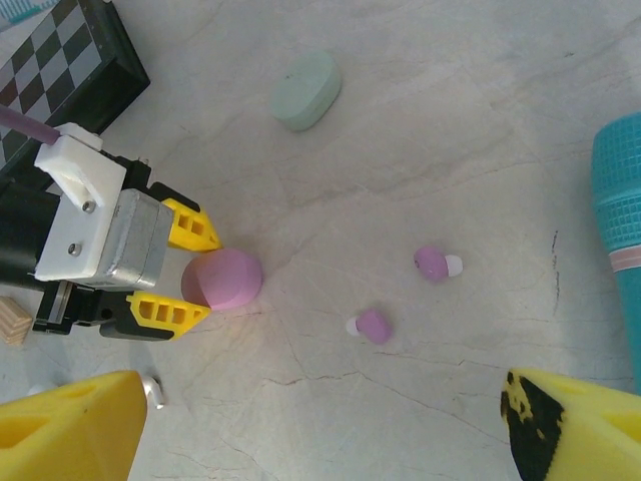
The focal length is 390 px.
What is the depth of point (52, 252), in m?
0.176
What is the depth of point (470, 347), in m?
0.216
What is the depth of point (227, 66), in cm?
36.6
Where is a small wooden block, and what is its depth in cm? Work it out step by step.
Pixel: (16, 321)
Opposite edges: (16, 303), (16, 345)
Size in pixels = 345 − 303 = 42 px
Real size ≈ 4.4 cm
Distance = focal length × real size ÷ size in pixels = 390 × 4.4 ÷ 42 = 40.9 cm
